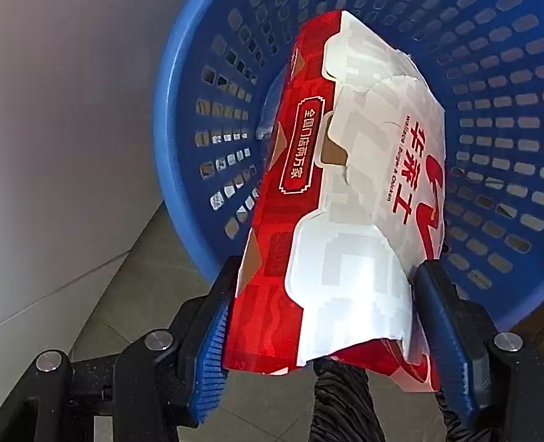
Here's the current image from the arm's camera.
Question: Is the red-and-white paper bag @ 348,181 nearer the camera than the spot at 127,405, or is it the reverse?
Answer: The spot at 127,405

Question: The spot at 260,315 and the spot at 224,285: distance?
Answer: 0.019 meters

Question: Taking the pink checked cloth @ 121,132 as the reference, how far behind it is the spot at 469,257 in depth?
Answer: I can't find the pink checked cloth in this picture.

